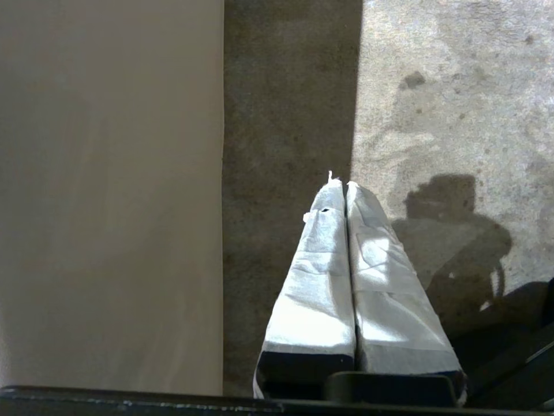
Q1. The spot at pixel 236,297 nearer to the lens than the spot at pixel 386,51? (yes/no)
A1. no

Q2. Tell me how far it is between the spot at pixel 414,112 and the spot at pixel 401,133. [inches]
A2. 1.2 inches

Q3. What depth would a depth sensor at the camera report for the spot at pixel 373,179 in inches?
A3. 18.9 inches

Q4. Report the point-to-point distance between the spot at pixel 452,27 and the spot at pixel 373,179. [inches]
A4. 8.0 inches

Q5. Calculate the distance from the spot at pixel 386,51 to the spot at pixel 405,170. [inches]
A5. 5.8 inches

Q6. What's the distance to the spot at pixel 452,27 from the camera position in inches?
A6. 16.9 inches

